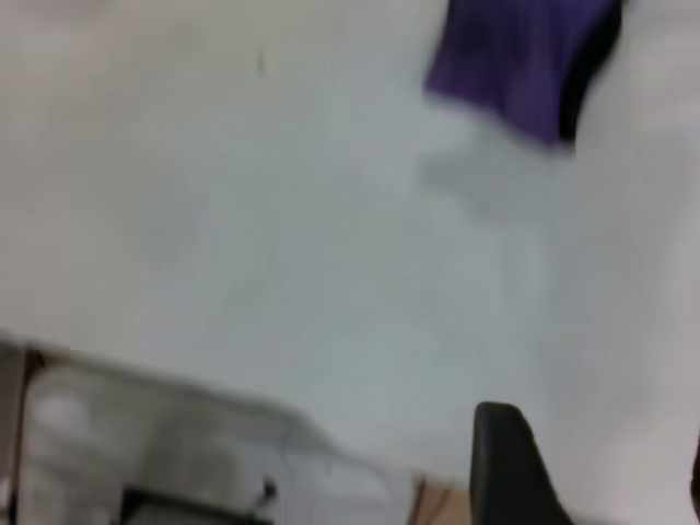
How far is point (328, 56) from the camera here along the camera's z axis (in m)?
0.411

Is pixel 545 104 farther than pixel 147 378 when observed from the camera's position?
No

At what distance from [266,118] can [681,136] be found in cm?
25.1

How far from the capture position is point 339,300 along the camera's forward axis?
18.00 inches

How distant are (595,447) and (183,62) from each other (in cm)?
37.5

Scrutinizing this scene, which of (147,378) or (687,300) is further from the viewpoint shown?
(147,378)

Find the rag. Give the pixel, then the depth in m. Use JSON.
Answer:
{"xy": [520, 60], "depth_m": 0.383}

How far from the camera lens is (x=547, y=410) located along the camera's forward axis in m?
0.456

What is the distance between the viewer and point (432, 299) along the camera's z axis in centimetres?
44.7

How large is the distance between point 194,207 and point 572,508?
0.338 metres

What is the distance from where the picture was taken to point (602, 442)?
0.456m

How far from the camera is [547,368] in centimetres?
44.8

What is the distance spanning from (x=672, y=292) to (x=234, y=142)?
11.59 inches

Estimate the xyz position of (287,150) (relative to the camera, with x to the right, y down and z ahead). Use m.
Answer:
(-0.037, -0.077, 0.432)

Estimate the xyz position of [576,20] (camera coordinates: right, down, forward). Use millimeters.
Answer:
(129, -137, 371)

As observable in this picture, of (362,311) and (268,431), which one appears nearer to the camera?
(362,311)

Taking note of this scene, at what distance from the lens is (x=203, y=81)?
428mm

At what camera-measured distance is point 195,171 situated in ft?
1.463
